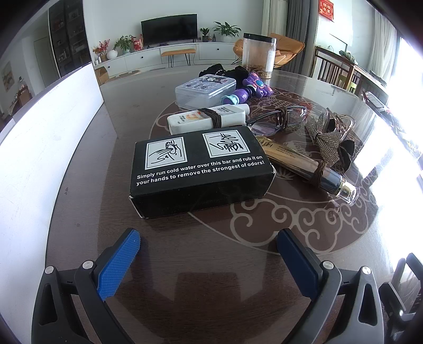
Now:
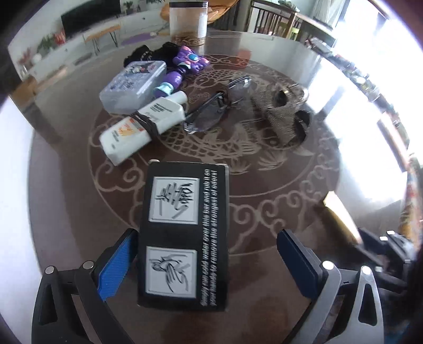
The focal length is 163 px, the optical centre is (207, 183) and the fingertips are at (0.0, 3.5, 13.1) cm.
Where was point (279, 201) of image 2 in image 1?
[316, 213]
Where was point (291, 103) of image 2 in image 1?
[338, 129]
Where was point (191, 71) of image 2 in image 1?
[256, 94]
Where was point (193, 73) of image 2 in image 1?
[257, 96]
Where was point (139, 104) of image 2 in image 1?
[208, 104]
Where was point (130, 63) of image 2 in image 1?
[205, 75]
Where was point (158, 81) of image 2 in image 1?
[227, 93]
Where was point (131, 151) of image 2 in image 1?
[194, 129]
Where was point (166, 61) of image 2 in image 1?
[237, 80]
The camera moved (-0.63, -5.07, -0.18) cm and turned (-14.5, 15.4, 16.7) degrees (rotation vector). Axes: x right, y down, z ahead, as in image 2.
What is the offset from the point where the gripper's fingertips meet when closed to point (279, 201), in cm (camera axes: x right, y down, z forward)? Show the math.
In image 1: (316, 213)
Lens distortion: large, but it has little effect on this depth
Corrected for the turn = (316, 213) rotated by (14.5, -15.4, -16.7) degrees = (260, 148)
Parallax in y = 148 - 201 = -53 px
Pixels from centre = 148 - 183 = -35 px
Depth = (focal length * move down - pixels from centre * move ahead) / parallax = (163 * (-5.07) - (-35) * (-0.18)) / (-53) = (-826.41 - 6.3) / (-53) = -832.71 / (-53) = 15.7 cm
Right of the camera ~ 7.4 cm
Down from the camera ~ 1.9 cm
From the fingertips = (right, down, depth) - fingertips = (7.4, 1.9, 15.7) - (0.0, 3.5, 13.1) = (7.4, -1.6, 2.6) cm
Would closing now pinch that exact spot? no
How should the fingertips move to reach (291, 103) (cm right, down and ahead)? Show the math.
In image 1: (338, 129)
Lens distortion: too large to triangulate
Estimated depth ~ 15.2 cm
Right of the camera ~ 9.6 cm
Down from the camera ~ -9.2 cm
From the fingertips = (right, down, depth) - fingertips = (9.6, -9.2, 15.2) - (0.0, 3.5, 13.1) = (9.6, -12.7, 2.1) cm
Would closing now pinch that exact spot? no
